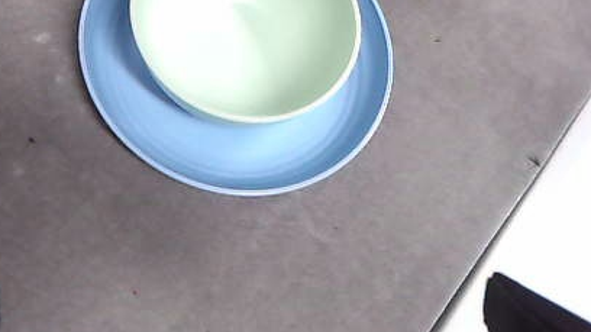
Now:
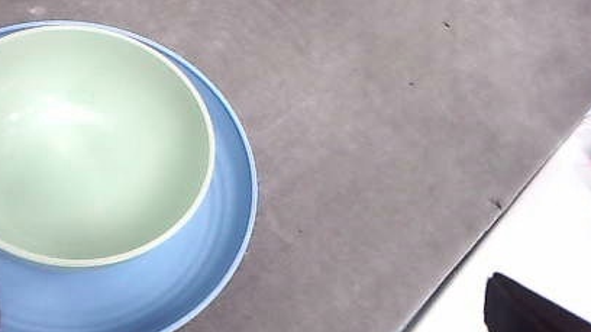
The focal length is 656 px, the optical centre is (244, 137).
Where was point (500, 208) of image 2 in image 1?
[538, 164]
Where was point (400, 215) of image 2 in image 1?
[435, 192]
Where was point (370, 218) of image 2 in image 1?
[404, 201]
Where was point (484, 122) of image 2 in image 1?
[518, 69]
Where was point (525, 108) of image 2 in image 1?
[562, 42]
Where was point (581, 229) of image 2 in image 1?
out of view
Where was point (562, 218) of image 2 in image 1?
out of view
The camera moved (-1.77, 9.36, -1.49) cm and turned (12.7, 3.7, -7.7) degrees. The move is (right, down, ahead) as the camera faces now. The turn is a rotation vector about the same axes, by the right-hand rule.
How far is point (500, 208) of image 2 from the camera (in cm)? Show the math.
Same point in image 1: (538, 164)
Lens distortion: small
Corrected for the turn = (538, 164) rotated by (-12.7, -3.7, 7.7) degrees = (483, 348)
Shift in y = 348 - 208 = 140 px
Pixels from centre = 348 - 137 = 211 px
Depth = (focal length * move down - pixels from centre * move ahead) / shift = (656 * 9.36 - 211 * (-1.49)) / 140 = (6140.16 - (-314.39)) / 140 = 6454.55 / 140 = 46.1 cm
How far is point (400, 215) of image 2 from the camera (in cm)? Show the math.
Same point in image 1: (435, 192)
Lens distortion: small
Corrected for the turn = (435, 192) rotated by (-12.7, -3.7, 7.7) degrees = (379, 365)
Shift in y = 365 - 215 = 150 px
Pixels from centre = 365 - 137 = 228 px
Depth = (focal length * move down - pixels from centre * move ahead) / shift = (656 * 9.36 - 228 * (-1.49)) / 150 = (6140.16 - (-339.72)) / 150 = 6479.88 / 150 = 43.2 cm
